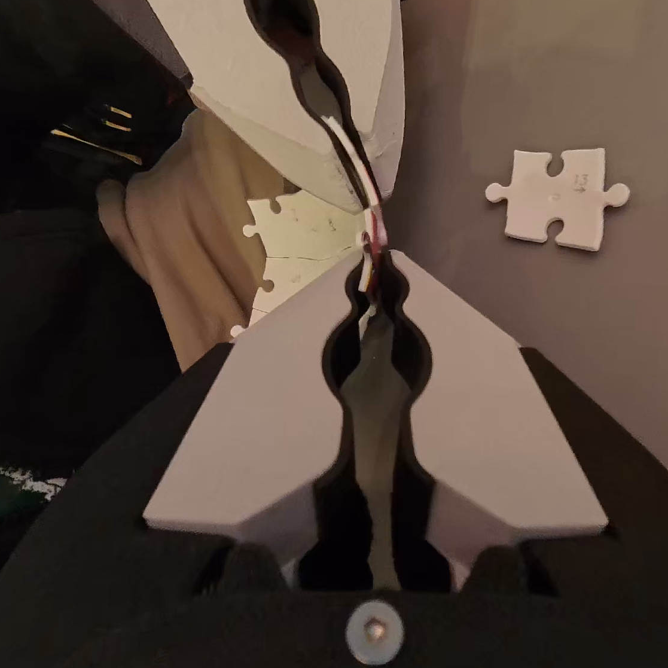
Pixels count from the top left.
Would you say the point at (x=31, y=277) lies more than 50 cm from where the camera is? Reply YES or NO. NO.
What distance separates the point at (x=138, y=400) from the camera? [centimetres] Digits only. 26.9
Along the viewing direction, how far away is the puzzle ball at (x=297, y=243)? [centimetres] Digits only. 20.8
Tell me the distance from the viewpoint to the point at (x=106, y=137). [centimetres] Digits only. 132.8
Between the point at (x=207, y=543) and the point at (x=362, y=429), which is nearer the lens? point at (x=207, y=543)
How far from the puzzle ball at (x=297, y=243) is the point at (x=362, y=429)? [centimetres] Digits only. 8.4
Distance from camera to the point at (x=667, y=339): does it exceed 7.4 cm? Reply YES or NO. YES.
